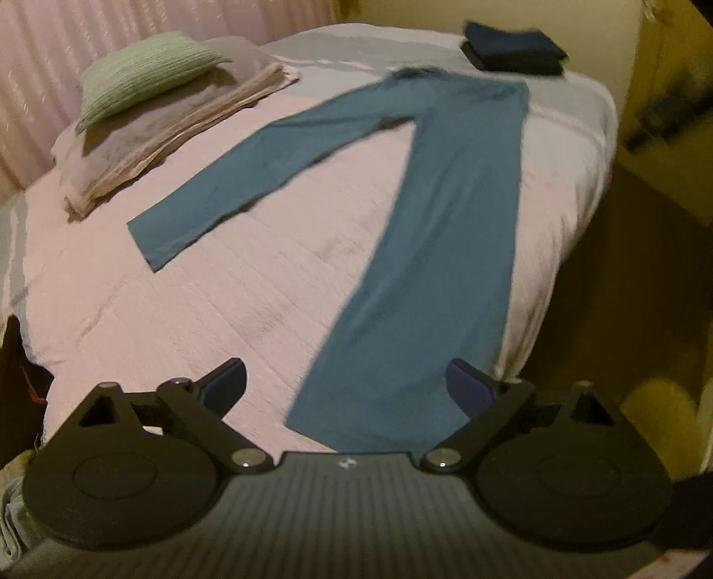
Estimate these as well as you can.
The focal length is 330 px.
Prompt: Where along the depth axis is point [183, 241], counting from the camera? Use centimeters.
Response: Roughly 50 cm from the viewpoint.

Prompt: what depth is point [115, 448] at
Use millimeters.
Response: It's roughly 55 mm from the lens.

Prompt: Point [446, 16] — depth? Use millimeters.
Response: Approximately 1408 mm.

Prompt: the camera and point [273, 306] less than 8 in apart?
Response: no

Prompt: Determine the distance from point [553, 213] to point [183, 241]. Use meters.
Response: Close to 0.60 m.

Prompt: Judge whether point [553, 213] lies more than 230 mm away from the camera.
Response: yes

